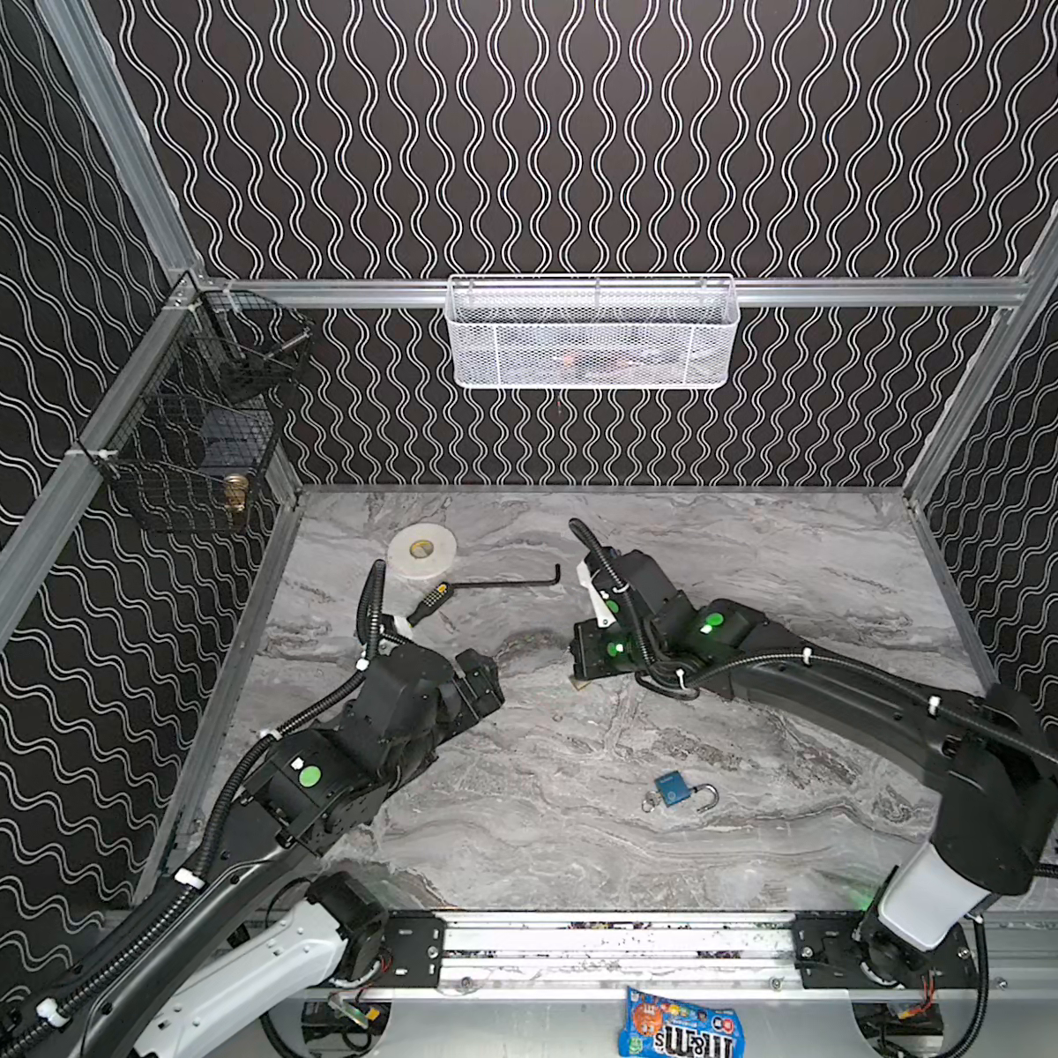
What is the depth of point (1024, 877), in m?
0.448
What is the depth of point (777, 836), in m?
0.844
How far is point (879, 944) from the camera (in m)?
0.662
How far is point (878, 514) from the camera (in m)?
1.192
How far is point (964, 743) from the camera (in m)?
0.457
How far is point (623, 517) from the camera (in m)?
1.182
